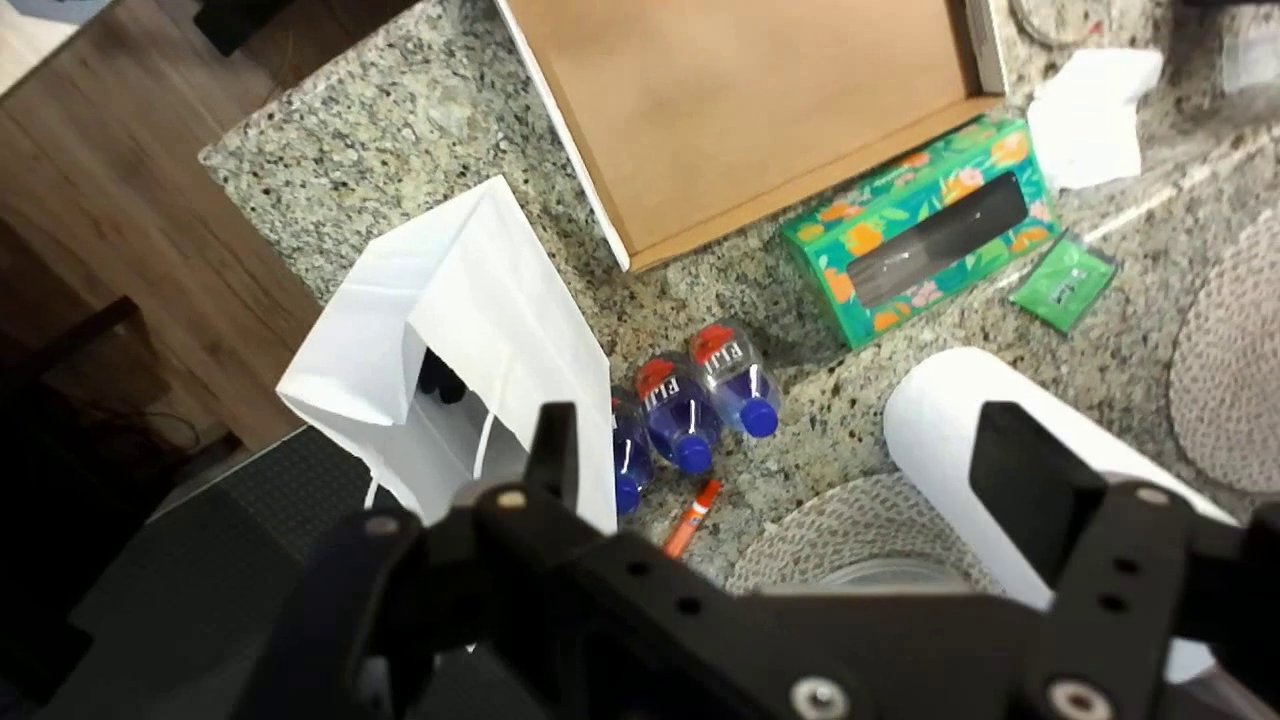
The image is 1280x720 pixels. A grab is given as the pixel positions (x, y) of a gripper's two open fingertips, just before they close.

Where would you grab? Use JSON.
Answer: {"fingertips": [[734, 442], [782, 390]]}

